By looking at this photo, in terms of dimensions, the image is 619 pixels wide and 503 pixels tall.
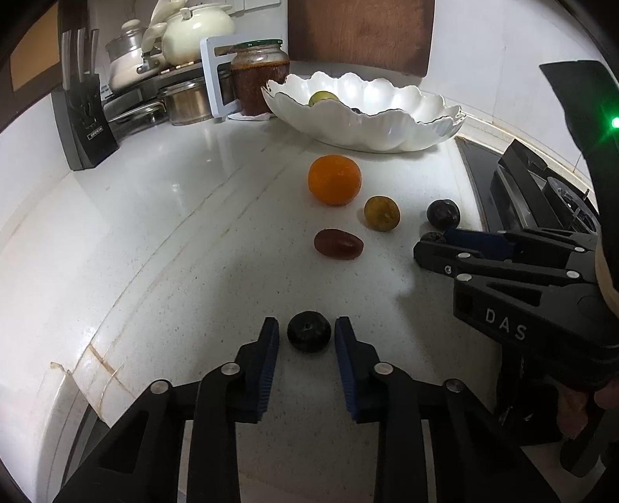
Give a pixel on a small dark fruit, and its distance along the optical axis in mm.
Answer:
(309, 332), 115 mm

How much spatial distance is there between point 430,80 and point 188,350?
0.533m

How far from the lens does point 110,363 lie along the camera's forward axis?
0.345ft

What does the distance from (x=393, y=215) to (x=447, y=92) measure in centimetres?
38.7

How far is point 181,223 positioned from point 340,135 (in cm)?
18.1

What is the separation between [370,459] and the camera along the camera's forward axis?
8.0cm

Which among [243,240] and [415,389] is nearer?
[415,389]

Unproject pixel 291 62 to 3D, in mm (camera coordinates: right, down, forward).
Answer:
(-37, -406, 399)

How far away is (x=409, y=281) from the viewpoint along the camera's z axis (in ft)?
0.490

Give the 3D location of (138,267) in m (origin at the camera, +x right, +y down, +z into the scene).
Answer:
(-0.138, 0.011, 0.159)

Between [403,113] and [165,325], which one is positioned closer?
[165,325]

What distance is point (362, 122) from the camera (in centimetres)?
20.6

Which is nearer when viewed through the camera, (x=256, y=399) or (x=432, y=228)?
(x=256, y=399)

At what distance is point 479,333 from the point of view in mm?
120

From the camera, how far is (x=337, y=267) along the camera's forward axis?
0.516ft

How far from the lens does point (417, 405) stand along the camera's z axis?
5.5 centimetres

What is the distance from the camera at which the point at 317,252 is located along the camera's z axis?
0.166m

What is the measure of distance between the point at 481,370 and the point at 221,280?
0.176m
